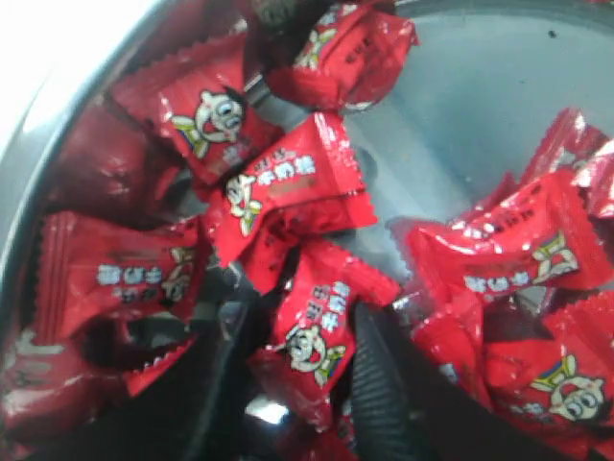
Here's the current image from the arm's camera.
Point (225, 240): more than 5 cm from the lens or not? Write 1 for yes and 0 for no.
1
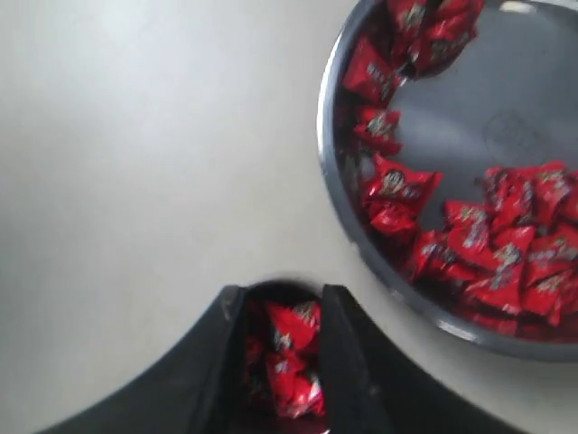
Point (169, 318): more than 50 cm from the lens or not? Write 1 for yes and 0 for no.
0
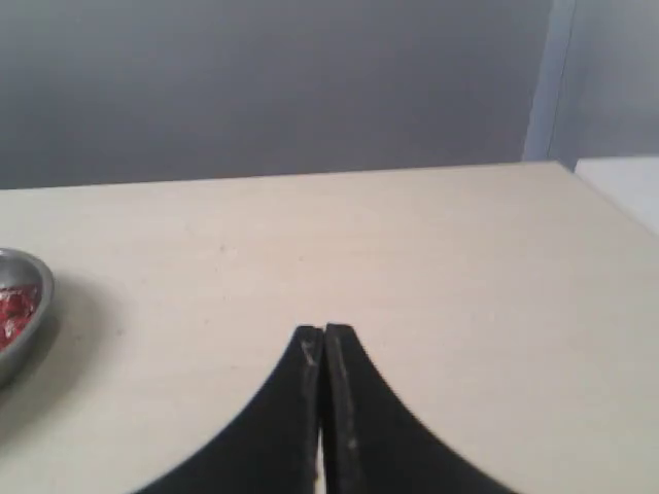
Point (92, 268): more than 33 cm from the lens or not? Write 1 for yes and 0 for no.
1
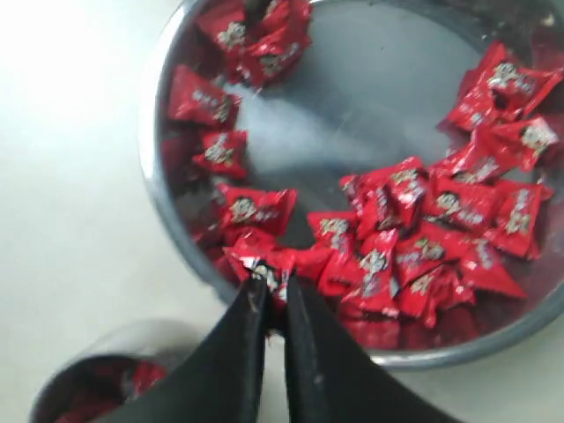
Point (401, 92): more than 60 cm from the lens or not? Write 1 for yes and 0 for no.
0
